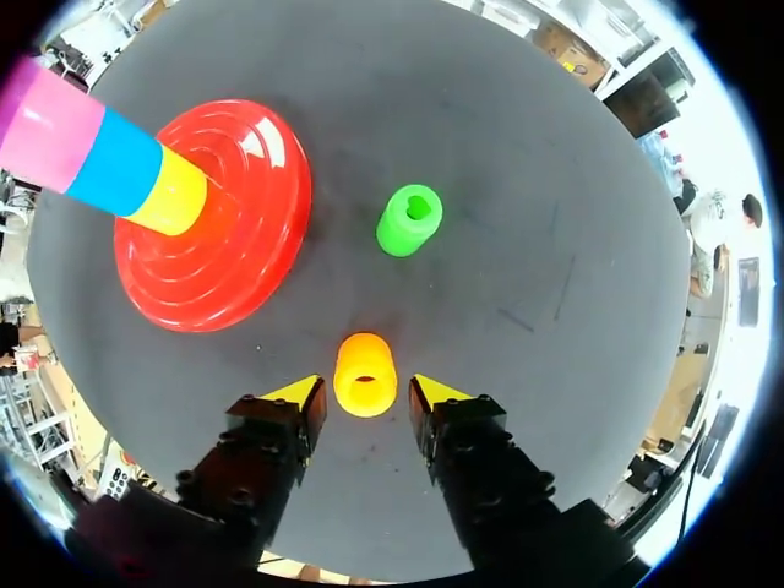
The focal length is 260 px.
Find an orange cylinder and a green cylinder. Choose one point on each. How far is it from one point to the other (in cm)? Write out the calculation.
Orange cylinder: at (365, 376), depth ≈ 10.5 cm
Green cylinder: at (412, 214), depth ≈ 11.6 cm
Difference across the image ≈ 7.4 cm
Depth difference = 11.6 - 10.5 = 1.1 cm
Total distance = √(difference across the image² + depth difference²) = √(7.4² + 1.1²) = 7.5 cm
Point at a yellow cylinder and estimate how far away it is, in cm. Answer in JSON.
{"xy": [173, 207], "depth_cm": 10.4}
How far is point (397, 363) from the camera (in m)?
0.159
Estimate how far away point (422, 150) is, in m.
0.160
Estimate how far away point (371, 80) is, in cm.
15.8
